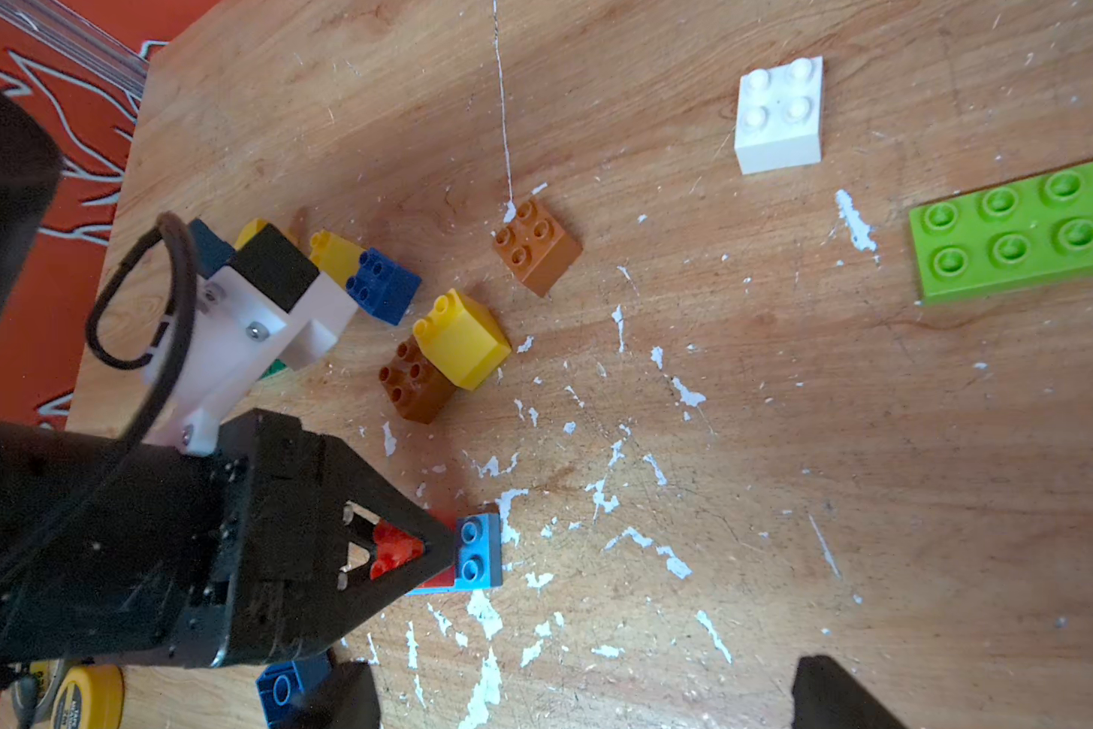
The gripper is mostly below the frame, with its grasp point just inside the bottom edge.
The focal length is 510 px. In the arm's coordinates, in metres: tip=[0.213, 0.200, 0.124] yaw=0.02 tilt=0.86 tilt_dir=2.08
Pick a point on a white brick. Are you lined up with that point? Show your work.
White brick: pixel (779, 114)
Going straight down, the gripper lands at: (728, 617)
Error right in the picture ≈ 0.037 m
Error up in the picture ≈ 0.179 m
Picture right, in the arm's axes = (cos(yaw), sin(yaw)) = (cos(0.02), sin(0.02)) = (1.000, 0.020)
Picture up, in the arm's axes = (-sin(yaw), cos(yaw)) = (-0.020, 1.000)
Move = error right × picture right + error up × picture up = 0.037 × (1.000, 0.020) + 0.179 × (-0.020, 1.000) = (0.033, 0.180) m
New position = tip + move = (0.213, 0.200) + (0.033, 0.180) = (0.246, 0.380) m
Length of the move = √(0.033² + 0.180²) = 0.183 m
Lined up (within 0.02 m)? 0.183 ≥ 0.02, so no
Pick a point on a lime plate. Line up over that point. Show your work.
Lime plate: pixel (1047, 222)
Going straight down, the gripper lands at: (728, 617)
Error right in the picture ≈ 0.111 m
Error up in the picture ≈ 0.118 m
Picture right, in the arm's axes = (cos(yaw), sin(yaw)) = (cos(0.02), sin(0.02)) = (1.000, 0.020)
Picture up, in the arm's axes = (-sin(yaw), cos(yaw)) = (-0.020, 1.000)
Move = error right × picture right + error up × picture up = 0.111 × (1.000, 0.020) + 0.118 × (-0.020, 1.000) = (0.109, 0.120) m
New position = tip + move = (0.213, 0.200) + (0.109, 0.120) = (0.322, 0.320) m
Length of the move = √(0.109² + 0.120²) = 0.162 m
Lined up before the move (within 0.02 m)? 0.162 ≥ 0.02, so no
